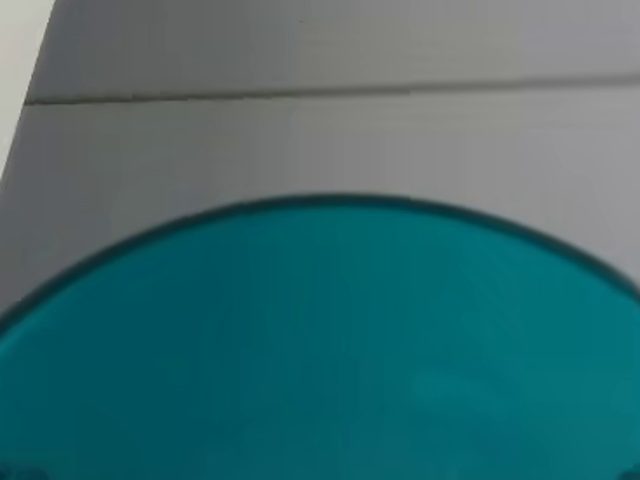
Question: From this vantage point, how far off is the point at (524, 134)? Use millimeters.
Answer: Approximately 388 mm.

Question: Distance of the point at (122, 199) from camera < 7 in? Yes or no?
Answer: No.

